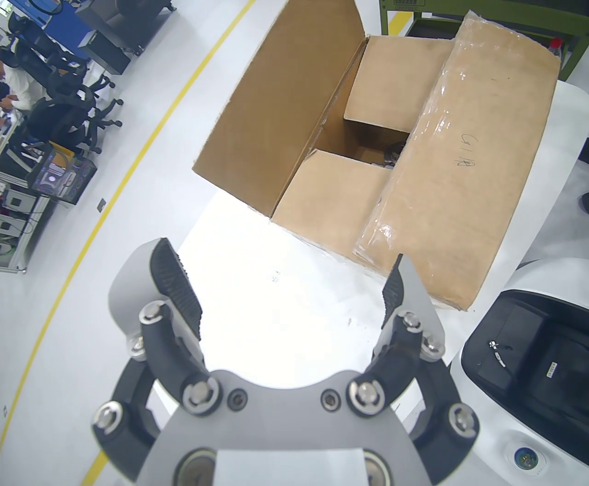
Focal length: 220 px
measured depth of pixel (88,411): 142.2 cm.
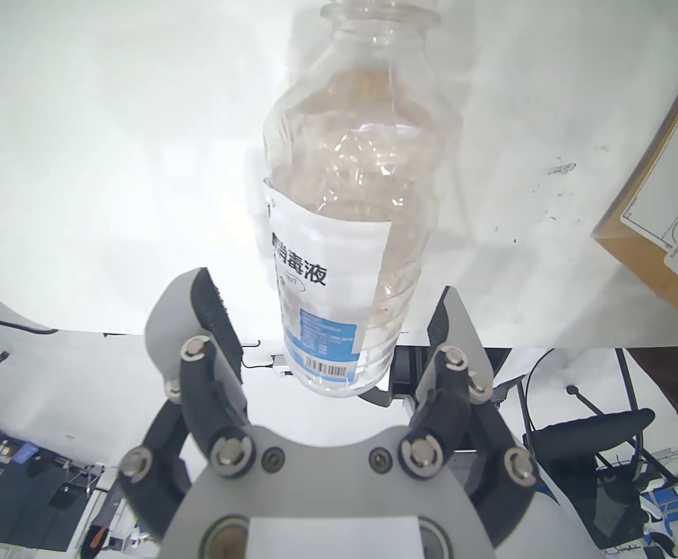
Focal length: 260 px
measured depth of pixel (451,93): 9.9 cm.
